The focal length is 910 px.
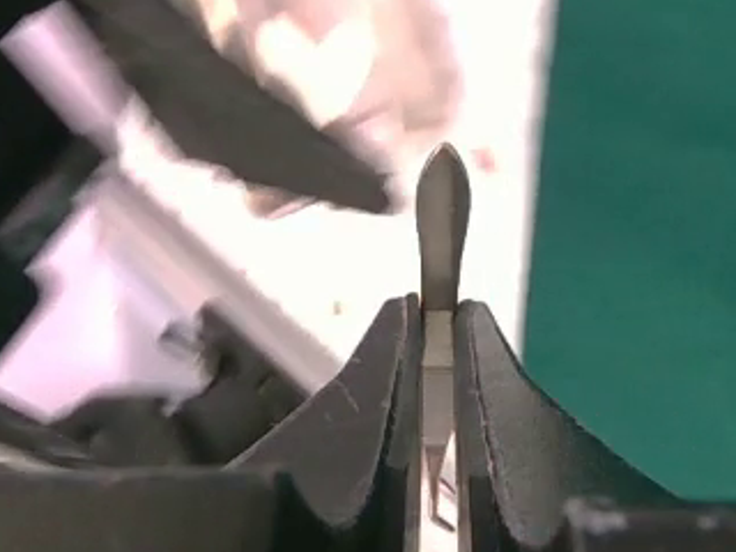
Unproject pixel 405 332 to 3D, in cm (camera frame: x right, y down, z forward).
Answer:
(0.5, 0.8, 12.7)

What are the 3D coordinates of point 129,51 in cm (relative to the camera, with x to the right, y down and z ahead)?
(-5.1, -4.8, 19.5)

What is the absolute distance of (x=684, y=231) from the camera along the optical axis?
315 mm

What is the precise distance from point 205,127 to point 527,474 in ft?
0.480

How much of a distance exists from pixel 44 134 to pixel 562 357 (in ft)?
0.784

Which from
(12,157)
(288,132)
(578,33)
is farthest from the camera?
(578,33)

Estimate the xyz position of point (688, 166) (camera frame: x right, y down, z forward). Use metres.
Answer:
(0.112, -0.038, 0.305)

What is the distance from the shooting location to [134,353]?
33.14 inches

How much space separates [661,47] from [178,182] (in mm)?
438

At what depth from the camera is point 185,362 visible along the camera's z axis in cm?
70.1

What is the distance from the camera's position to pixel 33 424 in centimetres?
15.9

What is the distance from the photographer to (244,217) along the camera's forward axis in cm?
59.5

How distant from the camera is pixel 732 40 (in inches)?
10.87

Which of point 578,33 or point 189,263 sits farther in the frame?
point 189,263

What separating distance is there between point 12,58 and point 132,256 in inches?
22.00

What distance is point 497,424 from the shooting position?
0.093 meters

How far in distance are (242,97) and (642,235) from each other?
19.3 cm

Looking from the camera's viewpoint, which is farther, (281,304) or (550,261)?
(281,304)

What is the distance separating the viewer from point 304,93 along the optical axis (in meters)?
0.488

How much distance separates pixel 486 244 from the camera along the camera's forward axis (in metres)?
0.410

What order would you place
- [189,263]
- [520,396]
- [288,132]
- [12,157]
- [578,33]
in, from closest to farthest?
[520,396] < [288,132] < [12,157] < [578,33] < [189,263]

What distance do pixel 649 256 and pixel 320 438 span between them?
266 mm

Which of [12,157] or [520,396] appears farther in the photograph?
[12,157]
